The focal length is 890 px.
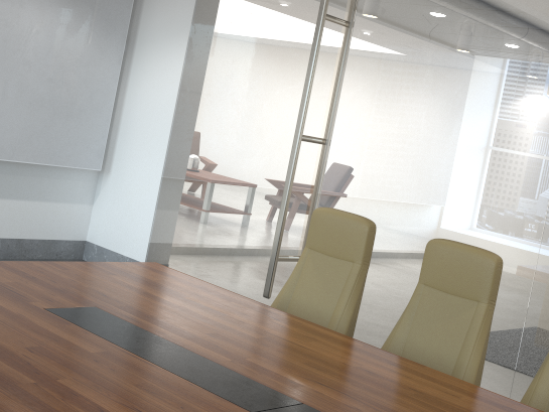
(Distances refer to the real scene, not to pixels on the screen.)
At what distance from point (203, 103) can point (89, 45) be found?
1.35 metres

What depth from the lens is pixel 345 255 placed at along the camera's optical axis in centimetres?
504

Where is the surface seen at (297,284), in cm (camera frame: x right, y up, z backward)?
(14, -45, -518)

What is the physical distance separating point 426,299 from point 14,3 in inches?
207

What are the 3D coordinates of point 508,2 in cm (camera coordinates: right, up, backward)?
(171, 149, -638)

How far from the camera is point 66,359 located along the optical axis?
3.18 metres

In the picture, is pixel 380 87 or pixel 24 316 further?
pixel 380 87

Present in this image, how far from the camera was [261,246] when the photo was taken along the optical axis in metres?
7.86

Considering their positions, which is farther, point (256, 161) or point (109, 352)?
point (256, 161)

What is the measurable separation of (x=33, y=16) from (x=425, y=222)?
4.16 metres

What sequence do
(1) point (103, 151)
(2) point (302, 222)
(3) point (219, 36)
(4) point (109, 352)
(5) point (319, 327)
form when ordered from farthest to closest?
(1) point (103, 151)
(3) point (219, 36)
(2) point (302, 222)
(5) point (319, 327)
(4) point (109, 352)

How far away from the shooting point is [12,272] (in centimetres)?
433

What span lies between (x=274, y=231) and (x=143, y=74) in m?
2.46

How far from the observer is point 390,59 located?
23.1ft

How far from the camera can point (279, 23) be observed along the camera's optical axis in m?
7.87

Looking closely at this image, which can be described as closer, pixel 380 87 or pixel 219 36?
pixel 380 87

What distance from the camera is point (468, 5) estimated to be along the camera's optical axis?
660 centimetres

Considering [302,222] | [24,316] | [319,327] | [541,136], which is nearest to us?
[24,316]

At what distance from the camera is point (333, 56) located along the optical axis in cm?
744

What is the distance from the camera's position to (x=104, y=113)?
912cm

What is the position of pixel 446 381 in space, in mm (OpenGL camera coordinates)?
(734, -743, -3835)

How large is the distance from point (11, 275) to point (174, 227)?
14.3 feet

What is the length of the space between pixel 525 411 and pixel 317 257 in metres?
1.81
